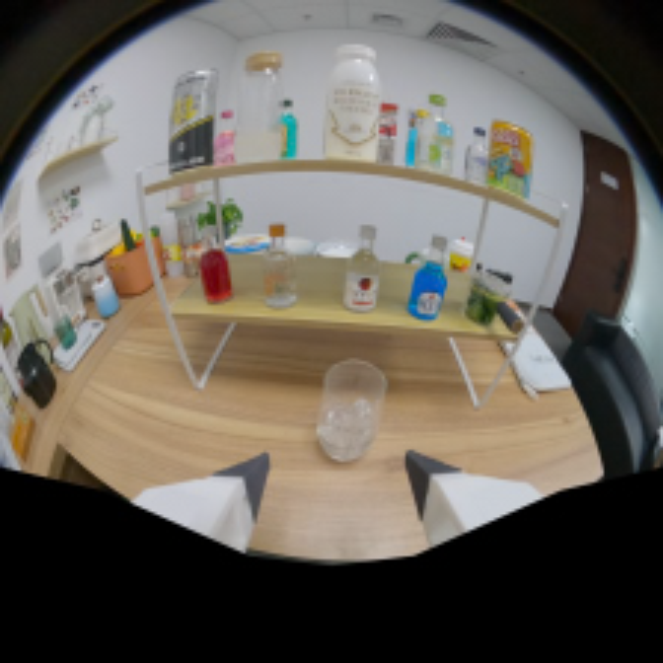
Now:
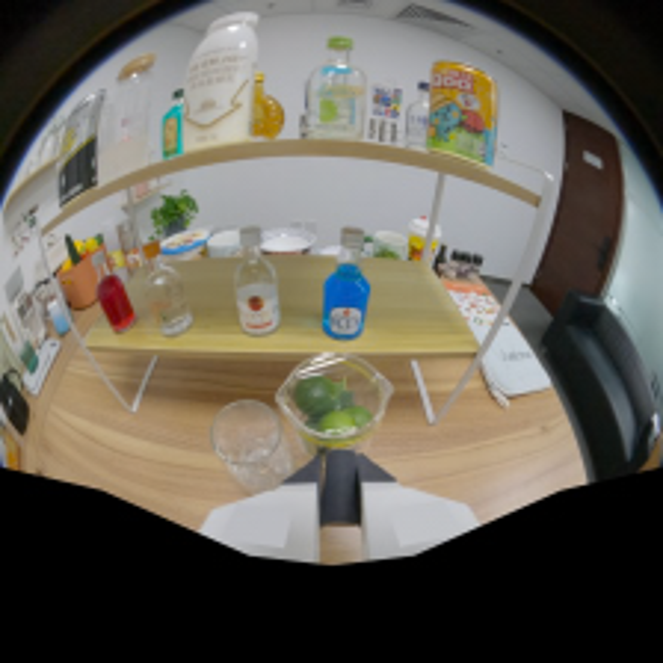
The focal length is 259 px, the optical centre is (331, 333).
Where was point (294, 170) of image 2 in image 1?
[334, 188]
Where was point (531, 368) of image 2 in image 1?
[554, 370]
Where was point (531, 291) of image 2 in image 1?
[552, 315]
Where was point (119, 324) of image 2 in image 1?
[217, 295]
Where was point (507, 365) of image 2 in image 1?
[535, 365]
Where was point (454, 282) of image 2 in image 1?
hidden
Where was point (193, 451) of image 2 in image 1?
[267, 424]
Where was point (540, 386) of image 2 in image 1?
[562, 384]
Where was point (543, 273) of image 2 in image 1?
[563, 299]
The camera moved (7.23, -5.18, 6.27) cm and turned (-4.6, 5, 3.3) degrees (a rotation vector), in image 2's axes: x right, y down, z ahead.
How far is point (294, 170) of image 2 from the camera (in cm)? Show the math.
Same point in image 1: (334, 188)
Lens distortion: too large to triangulate
Depth ~ 160.8 cm
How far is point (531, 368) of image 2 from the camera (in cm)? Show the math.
Same point in image 1: (554, 370)
Lens distortion: too large to triangulate
Depth ~ 41.2 cm
